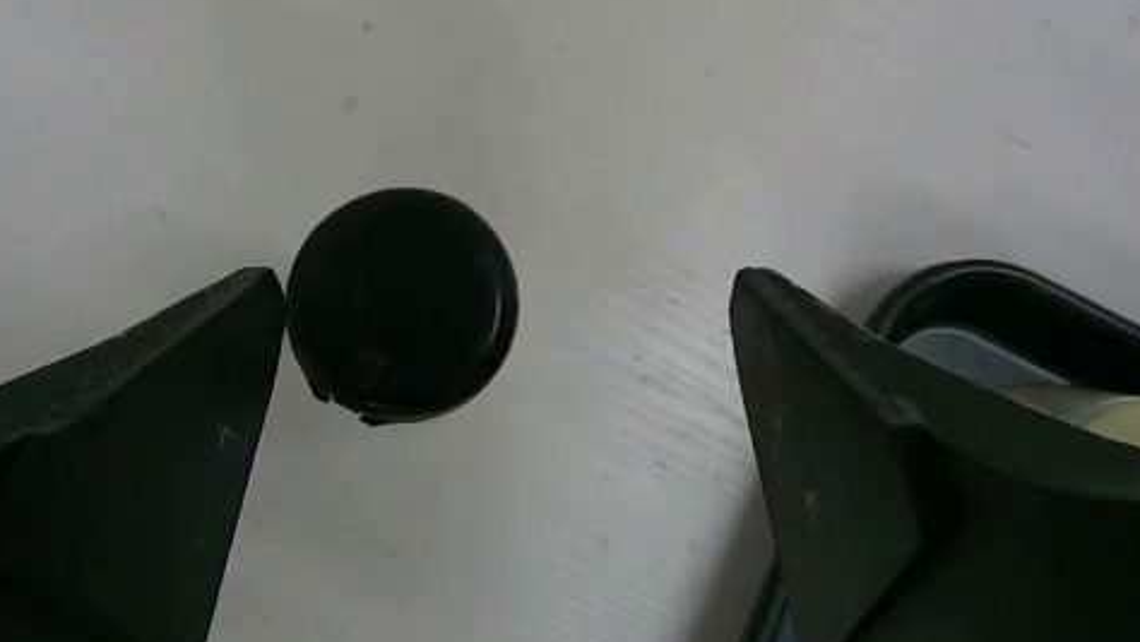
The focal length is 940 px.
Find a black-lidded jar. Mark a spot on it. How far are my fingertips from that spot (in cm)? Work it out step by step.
Where the fingertips would meet: at (503, 291), depth ≈ 14.9 cm
Black-lidded jar: at (407, 306), depth ≈ 16.1 cm
Forward = object depth − fingertip depth = 16.1 − 14.9 = 1.2 cm
Right of the fingertips ≈ -1.7 cm
Down from the fingertips ≈ 0.4 cm
Distance = √(forward² + right² + down²) = √(1.2² + (-1.7)² + 0.4²) = 2.1 cm
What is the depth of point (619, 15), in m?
0.297
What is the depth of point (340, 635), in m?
0.244
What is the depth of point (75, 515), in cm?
8.5
